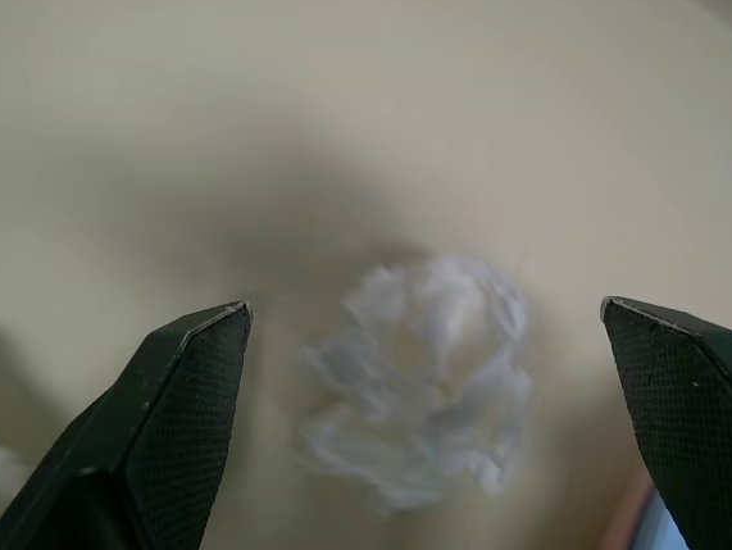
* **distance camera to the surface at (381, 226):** 14.5 centimeters
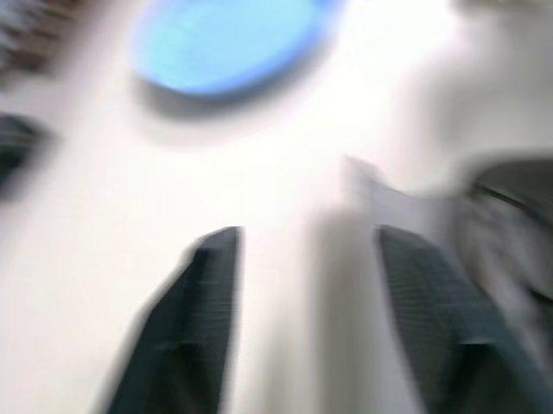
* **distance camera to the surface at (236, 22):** 34.0 centimeters
